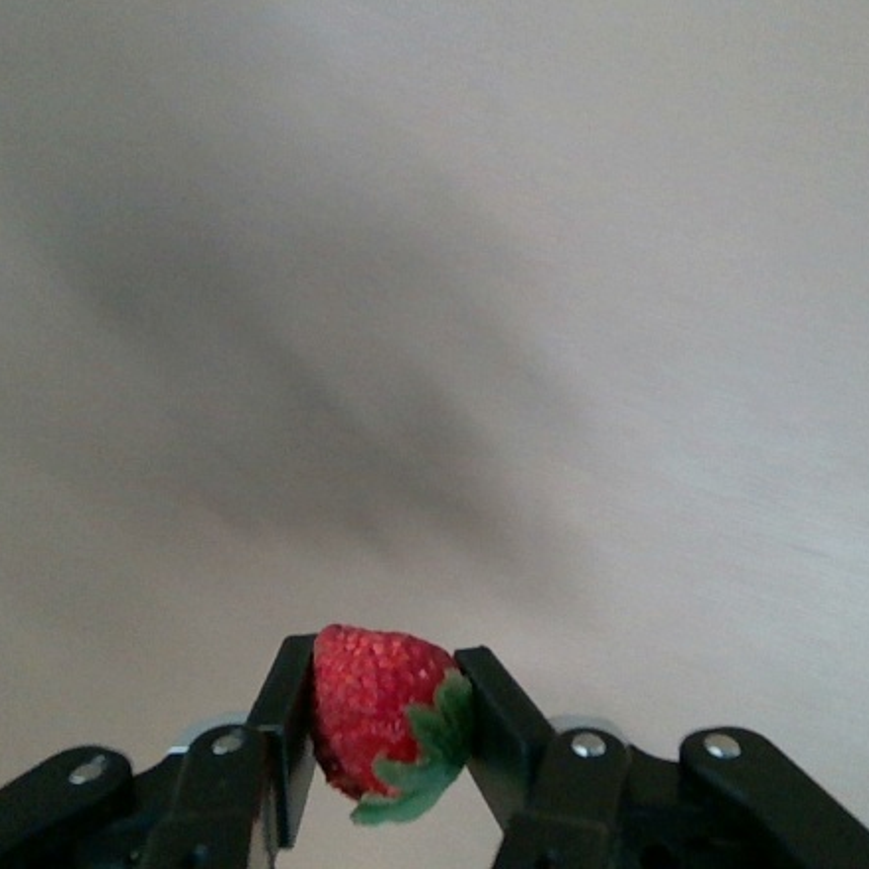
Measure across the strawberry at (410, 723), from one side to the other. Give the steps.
Real size ≈ 2.6 cm
Opposite edges: (315, 723), (471, 723)
Size in the image = 471 - 315 = 156 px
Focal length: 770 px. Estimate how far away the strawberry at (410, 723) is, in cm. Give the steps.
Depth = focal length * real size / size in the image = 770 * 2.6 / 156 = 12.8 cm
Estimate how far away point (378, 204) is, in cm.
21.3
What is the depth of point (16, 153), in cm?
22.5
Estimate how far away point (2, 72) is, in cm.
22.4
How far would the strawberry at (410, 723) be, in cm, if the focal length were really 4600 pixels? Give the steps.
Depth = focal length * real size / size in the image = 4600 * 2.6 / 156 = 76.7 cm
